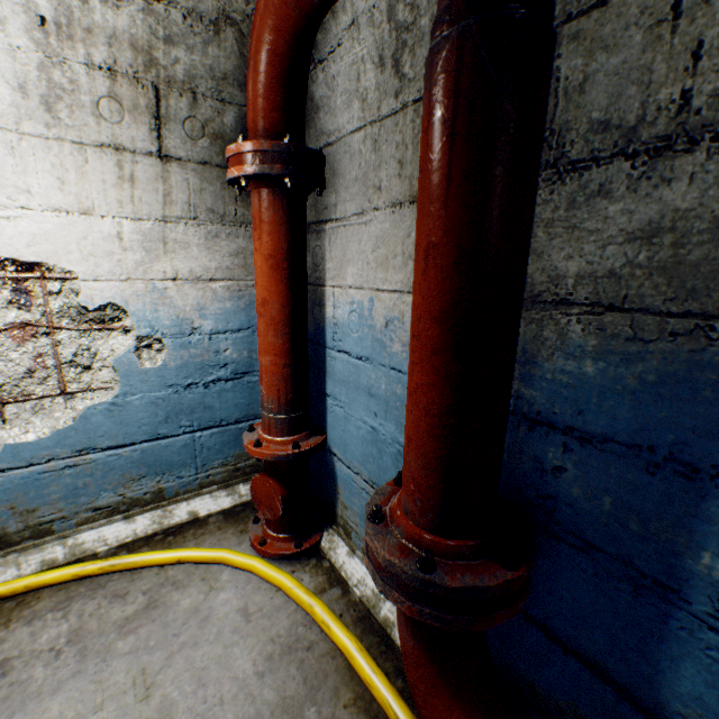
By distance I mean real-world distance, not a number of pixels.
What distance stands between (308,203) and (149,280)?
1.02 metres

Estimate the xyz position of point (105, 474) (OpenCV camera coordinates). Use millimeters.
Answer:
(-1523, 689, 2152)

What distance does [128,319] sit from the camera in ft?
6.75

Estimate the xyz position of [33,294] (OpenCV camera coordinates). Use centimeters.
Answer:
(-164, -32, 181)

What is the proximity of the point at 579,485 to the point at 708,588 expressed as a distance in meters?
0.30

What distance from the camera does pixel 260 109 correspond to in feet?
5.38

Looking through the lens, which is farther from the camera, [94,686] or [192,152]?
[192,152]

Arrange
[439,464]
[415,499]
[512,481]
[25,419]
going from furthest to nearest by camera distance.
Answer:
[25,419], [512,481], [415,499], [439,464]

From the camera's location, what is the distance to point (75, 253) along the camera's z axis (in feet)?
6.13

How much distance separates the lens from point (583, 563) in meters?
1.00

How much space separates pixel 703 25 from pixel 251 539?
2.62m

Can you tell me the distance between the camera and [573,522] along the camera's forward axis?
3.30 feet

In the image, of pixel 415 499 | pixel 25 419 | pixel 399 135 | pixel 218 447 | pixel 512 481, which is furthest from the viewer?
pixel 218 447

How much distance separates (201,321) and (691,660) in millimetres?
2473

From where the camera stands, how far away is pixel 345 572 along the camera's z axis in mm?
1996

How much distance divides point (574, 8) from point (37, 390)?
2.62 meters

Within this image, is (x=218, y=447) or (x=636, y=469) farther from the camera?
(x=218, y=447)

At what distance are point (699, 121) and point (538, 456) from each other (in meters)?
0.85

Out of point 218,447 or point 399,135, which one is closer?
point 399,135

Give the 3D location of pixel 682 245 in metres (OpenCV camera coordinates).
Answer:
(0.67, -0.24, 0.75)

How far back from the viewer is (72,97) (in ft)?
5.59

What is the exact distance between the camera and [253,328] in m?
2.48

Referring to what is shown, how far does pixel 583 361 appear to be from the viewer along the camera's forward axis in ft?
3.06
